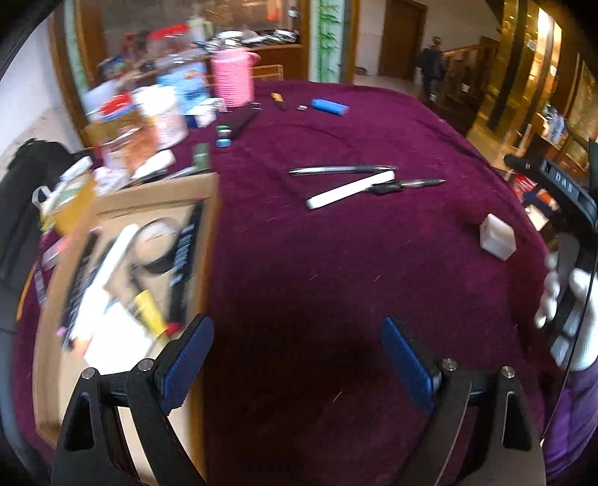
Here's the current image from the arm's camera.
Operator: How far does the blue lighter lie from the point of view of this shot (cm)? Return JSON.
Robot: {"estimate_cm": 40.6}
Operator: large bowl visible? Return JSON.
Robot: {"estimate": false}
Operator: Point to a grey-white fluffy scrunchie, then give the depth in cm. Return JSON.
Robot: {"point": null, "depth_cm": null}
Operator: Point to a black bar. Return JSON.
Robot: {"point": [242, 121]}
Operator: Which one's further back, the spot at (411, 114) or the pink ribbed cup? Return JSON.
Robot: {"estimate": "spot at (411, 114)"}
